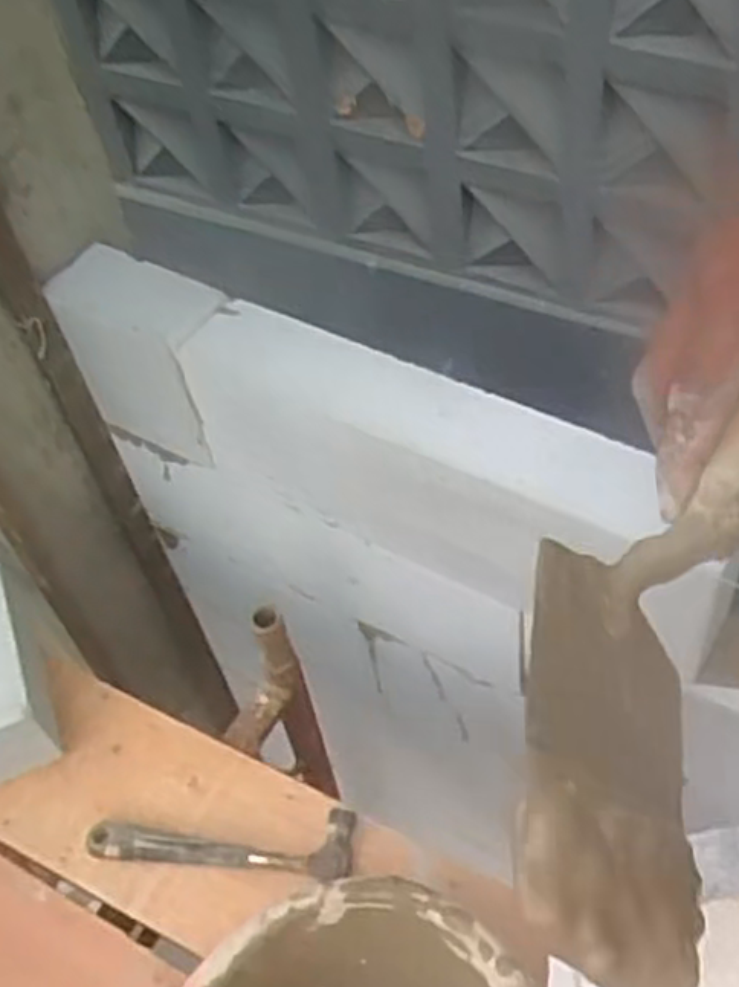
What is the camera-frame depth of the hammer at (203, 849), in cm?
102.9
